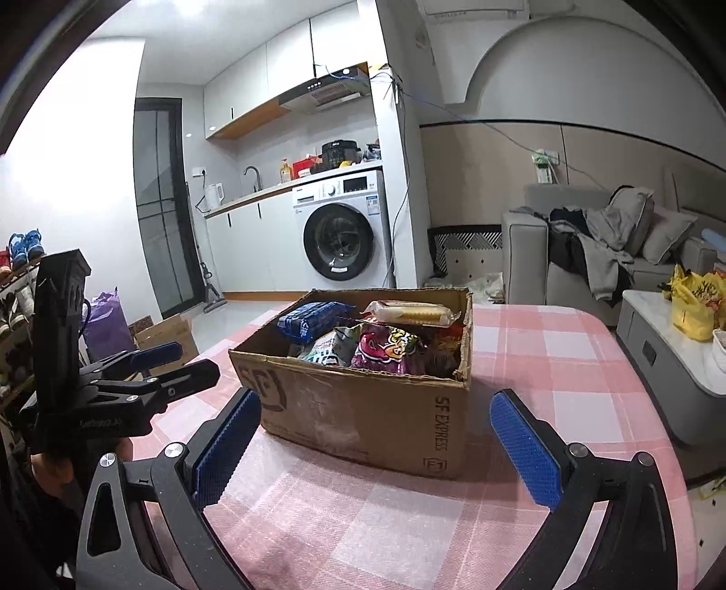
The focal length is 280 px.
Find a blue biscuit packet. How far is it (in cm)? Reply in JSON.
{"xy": [311, 320], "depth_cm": 27.7}
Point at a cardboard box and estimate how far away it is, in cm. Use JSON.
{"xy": [402, 423], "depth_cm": 18.4}
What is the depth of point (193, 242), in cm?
245.8
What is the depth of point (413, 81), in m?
1.72
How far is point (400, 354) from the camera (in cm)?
23.7
